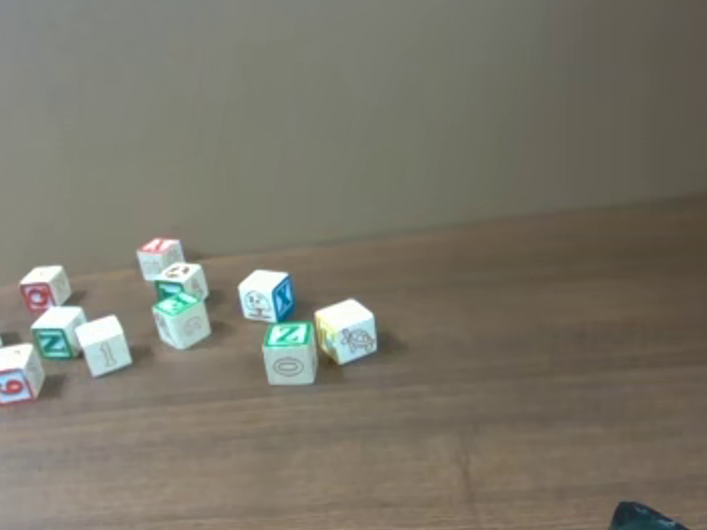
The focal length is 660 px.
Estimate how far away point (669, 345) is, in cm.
41.3
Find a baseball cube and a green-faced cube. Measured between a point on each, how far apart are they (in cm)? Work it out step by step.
Baseball cube: at (101, 337), depth ~ 47.0 cm
Green-faced cube: at (289, 347), depth ~ 42.2 cm
Difference in the image plane ~ 13.5 cm
Depth difference = 47.0 - 42.2 = 4.8 cm
Total distance = sqrt(difference in the image plane**2 + depth difference**2) = sqrt(13.5**2 + 4.8**2) = 14.3 cm
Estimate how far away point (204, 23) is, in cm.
54.0
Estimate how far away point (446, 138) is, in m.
0.584
